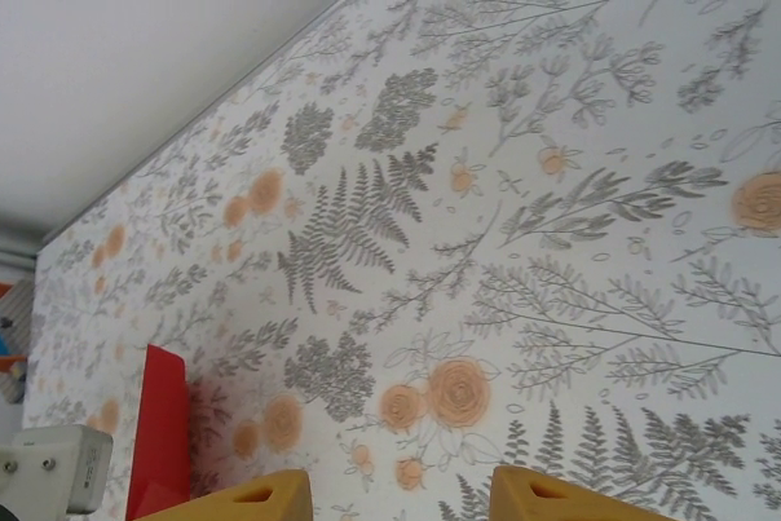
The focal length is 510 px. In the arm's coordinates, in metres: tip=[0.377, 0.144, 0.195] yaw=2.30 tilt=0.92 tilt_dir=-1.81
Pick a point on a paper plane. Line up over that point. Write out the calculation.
Paper plane: pixel (160, 433)
Going straight down, the gripper lands at: (637, 462)
Error right in the picture ≈ -0.316 m
Error up in the picture ≈ 0.018 m
Picture right, in the arm's axes = (cos(yaw), sin(yaw)) = (cos(2.30), sin(2.30)) = (-0.666, 0.746)
Picture up, in the arm's axes = (-sin(yaw), cos(yaw)) = (-0.746, -0.666)
Move = error right * picture right + error up * picture up = -0.316 * (-0.666, 0.746) + 0.018 * (-0.746, -0.666) = (0.197, -0.248) m
Goal = tip + move = (0.377, 0.144) + (0.197, -0.248) = (0.574, -0.104) m
Distance to move = sqrt(0.197^2 + (-0.248)^2) = 0.317 m
Already lined up (within 0.02 m)? 0.317 >= 0.02, so no
